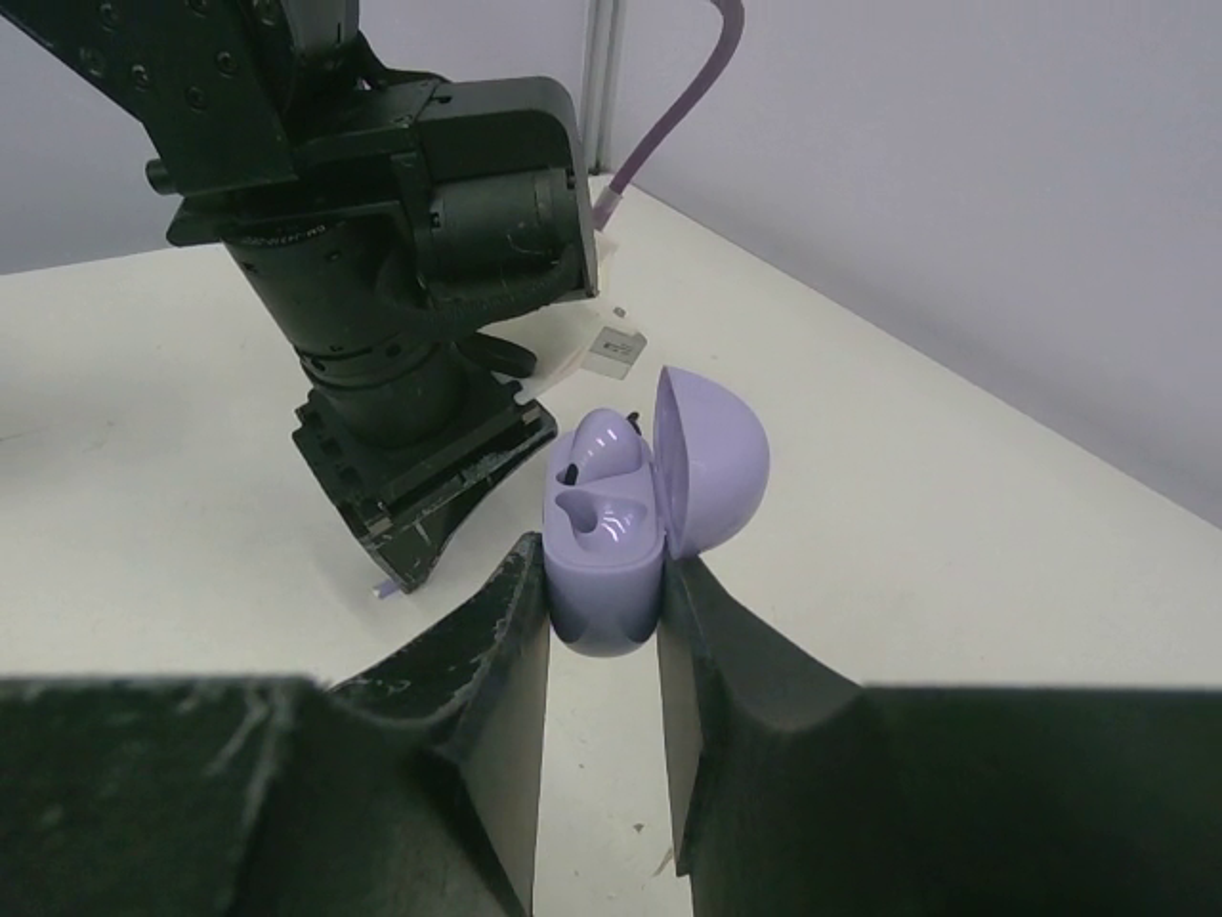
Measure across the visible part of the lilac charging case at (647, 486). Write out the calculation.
Actual span ~ 4.7 cm
Edge pixels: (551, 600), (729, 392)
Span in the image = sqrt((729 - 551)**2 + (600 - 392)**2) = 274 px
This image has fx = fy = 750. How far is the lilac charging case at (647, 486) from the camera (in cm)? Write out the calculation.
Distance from the camera = focal length * actual span / span in the image = 750 * 4.7 / 274 = 12.9 cm
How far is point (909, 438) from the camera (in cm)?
54.5
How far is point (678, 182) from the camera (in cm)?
83.1
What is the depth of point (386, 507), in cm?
30.5
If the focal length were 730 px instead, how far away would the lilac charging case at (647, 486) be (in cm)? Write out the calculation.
Distance from the camera = focal length * actual span / span in the image = 730 * 4.7 / 274 = 12.5 cm
